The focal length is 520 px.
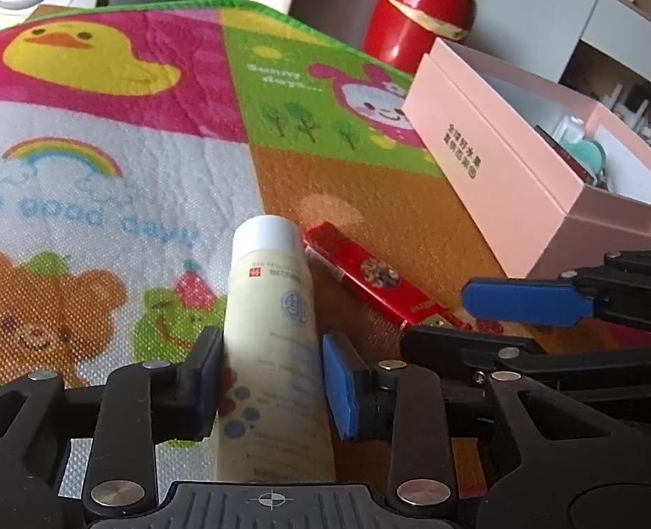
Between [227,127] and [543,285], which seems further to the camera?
[227,127]

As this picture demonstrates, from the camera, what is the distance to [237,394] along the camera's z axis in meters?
0.127

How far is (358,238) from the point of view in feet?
0.813

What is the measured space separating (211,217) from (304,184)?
0.205 feet

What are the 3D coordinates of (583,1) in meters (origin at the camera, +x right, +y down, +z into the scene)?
(0.880, -0.831, 1.396)

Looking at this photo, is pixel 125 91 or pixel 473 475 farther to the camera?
pixel 125 91

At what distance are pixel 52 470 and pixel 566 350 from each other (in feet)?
0.767

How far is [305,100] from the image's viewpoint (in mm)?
348

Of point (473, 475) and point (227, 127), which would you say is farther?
point (227, 127)

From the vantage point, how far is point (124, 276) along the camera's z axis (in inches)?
6.90

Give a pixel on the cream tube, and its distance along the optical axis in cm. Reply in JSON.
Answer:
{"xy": [272, 335], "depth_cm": 14.1}

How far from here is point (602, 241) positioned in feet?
0.817

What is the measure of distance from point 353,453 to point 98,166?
0.528 ft

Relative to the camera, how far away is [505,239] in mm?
271

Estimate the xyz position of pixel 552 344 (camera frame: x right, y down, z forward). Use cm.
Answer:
(11.3, 4.1, 23.8)

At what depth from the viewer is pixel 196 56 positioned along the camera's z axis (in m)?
0.348

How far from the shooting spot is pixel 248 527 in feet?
0.186

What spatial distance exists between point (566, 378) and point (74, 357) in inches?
5.66
